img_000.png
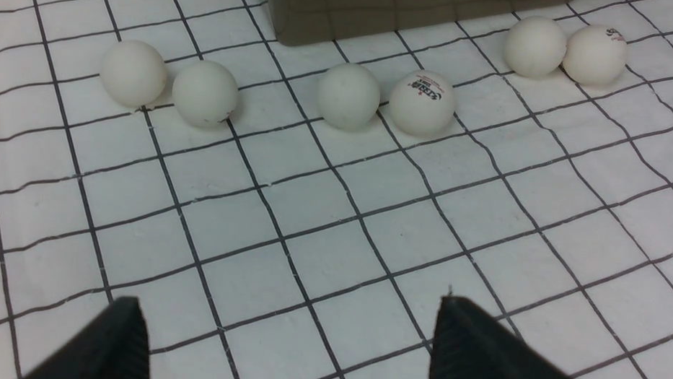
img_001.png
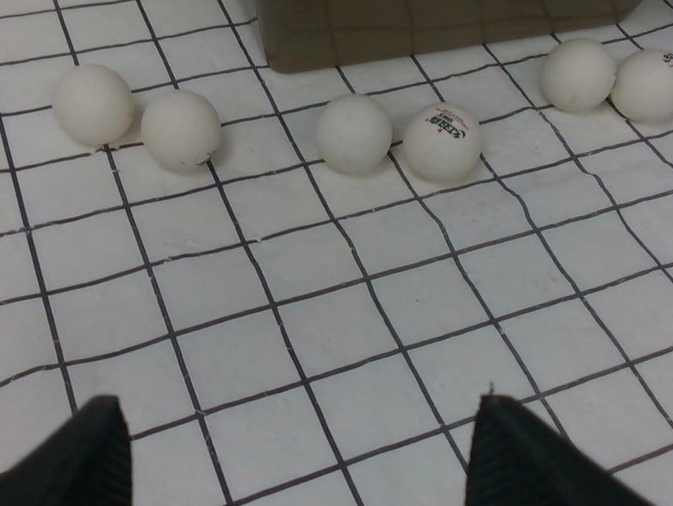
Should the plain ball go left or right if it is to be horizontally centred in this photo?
right
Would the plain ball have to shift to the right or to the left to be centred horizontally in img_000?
right
